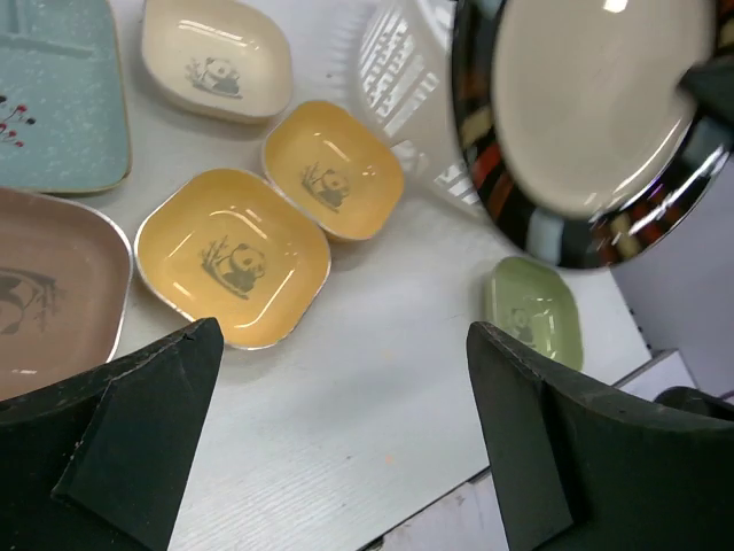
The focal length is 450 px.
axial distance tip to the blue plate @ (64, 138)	0.24 m
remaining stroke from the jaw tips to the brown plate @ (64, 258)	0.14 m
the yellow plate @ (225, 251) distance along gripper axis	0.19 m
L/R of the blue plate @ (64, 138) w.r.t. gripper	left
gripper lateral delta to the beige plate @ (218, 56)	0.15 m to the left
